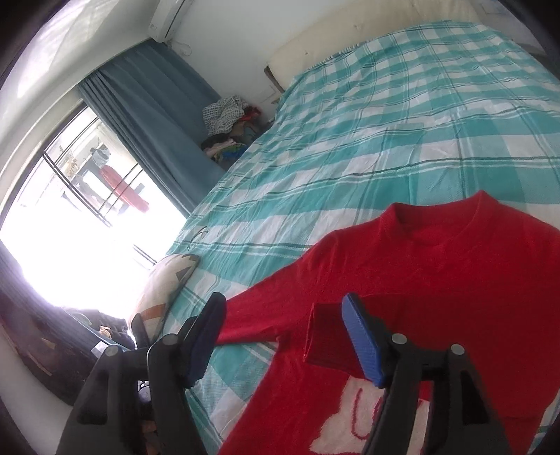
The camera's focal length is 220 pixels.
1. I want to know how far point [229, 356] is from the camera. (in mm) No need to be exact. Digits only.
311
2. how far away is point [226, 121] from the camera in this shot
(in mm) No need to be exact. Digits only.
1829
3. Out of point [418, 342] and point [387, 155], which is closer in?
point [418, 342]
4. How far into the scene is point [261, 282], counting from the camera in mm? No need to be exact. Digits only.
364
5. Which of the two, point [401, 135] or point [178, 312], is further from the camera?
point [178, 312]
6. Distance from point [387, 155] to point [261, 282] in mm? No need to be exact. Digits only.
335
